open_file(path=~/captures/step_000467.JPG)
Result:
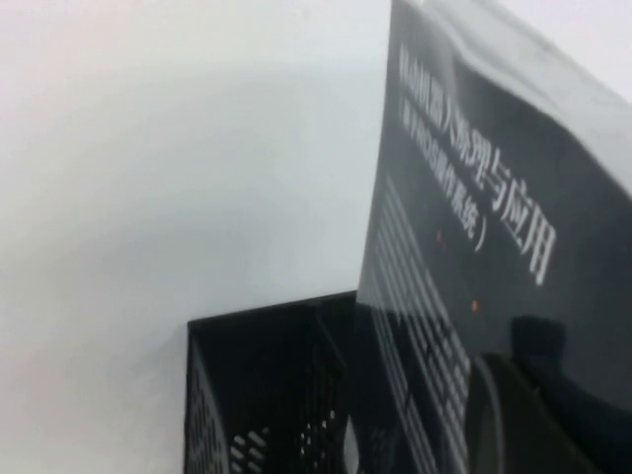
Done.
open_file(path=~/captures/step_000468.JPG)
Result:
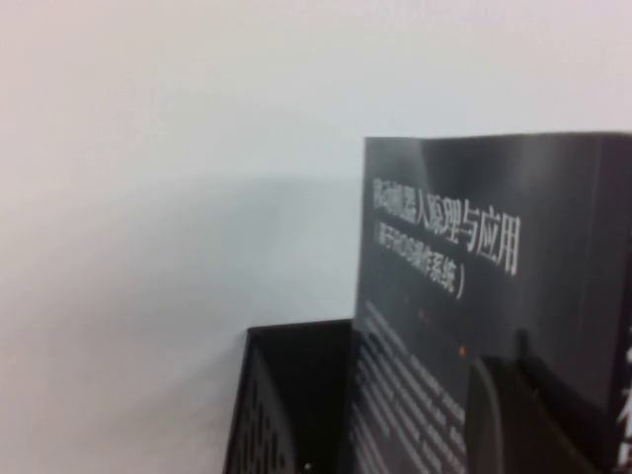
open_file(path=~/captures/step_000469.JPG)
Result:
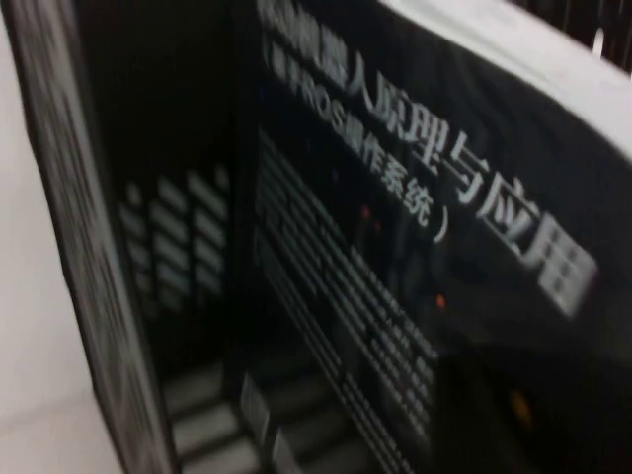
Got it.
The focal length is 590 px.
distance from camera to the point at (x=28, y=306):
34 cm.
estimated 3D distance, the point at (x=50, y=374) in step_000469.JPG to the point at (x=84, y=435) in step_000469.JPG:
4 cm.
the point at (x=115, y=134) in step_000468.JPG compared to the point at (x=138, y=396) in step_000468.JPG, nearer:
The point at (x=115, y=134) in step_000468.JPG.
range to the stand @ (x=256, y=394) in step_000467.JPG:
46 cm.
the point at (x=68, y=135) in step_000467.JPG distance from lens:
32 cm.
